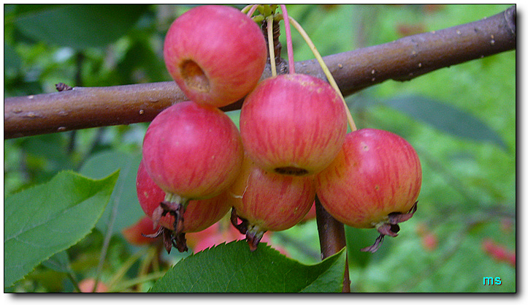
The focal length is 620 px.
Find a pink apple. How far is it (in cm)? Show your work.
Pixel: (372, 181)
Opposite edges: (351, 225), (393, 134)
Apparent span = √((393 - 351)² + (225 - 134)²) = 100 px
Real span ≈ 2.6 cm
Depth = focal length · real span / apparent span = 620 · 2.6 / 100 = 16.1 cm
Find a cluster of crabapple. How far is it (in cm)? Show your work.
Pixel: (264, 143)
Opposite edges: (171, 106), (415, 209)
Apparent span = √((415 - 171)² + (209 - 106)²) = 265 px
Real span ≈ 6.6 cm
Depth = focal length · real span / apparent span = 620 · 6.6 / 265 = 15.4 cm
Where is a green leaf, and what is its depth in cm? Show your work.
Pixel: (250, 273)
Opposite edges: (152, 286), (344, 271)
Apparent span = √((344 - 152)² + (286 - 271)²) = 193 px
Real span ≈ 5.4 cm
Depth = focal length · real span / apparent span = 620 · 5.4 / 193 = 17.3 cm
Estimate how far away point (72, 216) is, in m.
0.19
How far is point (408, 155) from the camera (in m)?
0.16
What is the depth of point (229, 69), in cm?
15.1
